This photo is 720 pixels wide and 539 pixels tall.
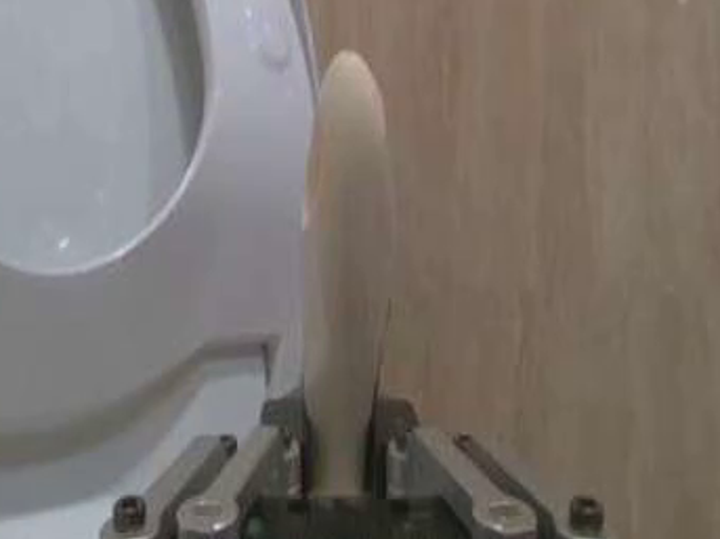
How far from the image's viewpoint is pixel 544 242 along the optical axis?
27.79 inches

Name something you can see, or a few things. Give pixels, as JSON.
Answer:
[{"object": "brush", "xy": [347, 244]}]

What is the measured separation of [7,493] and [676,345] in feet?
1.741

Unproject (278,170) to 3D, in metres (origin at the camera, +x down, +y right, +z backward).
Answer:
(-0.052, -0.058, -0.469)

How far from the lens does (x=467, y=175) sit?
0.772m

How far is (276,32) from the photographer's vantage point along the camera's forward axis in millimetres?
484

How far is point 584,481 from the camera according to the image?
679 mm

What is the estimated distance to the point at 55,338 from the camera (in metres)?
0.375

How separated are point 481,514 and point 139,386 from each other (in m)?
0.330

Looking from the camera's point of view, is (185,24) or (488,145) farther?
(488,145)

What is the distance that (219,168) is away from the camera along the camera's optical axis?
0.442 metres

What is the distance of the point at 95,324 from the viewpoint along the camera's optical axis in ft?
1.280

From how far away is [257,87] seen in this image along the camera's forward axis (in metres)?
0.465

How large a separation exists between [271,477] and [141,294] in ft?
0.919

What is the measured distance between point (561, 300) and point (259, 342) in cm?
34.8

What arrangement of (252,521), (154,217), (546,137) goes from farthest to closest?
(546,137) > (154,217) > (252,521)

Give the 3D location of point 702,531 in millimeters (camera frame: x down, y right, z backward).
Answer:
(163, 284, -603)

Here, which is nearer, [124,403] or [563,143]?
[124,403]
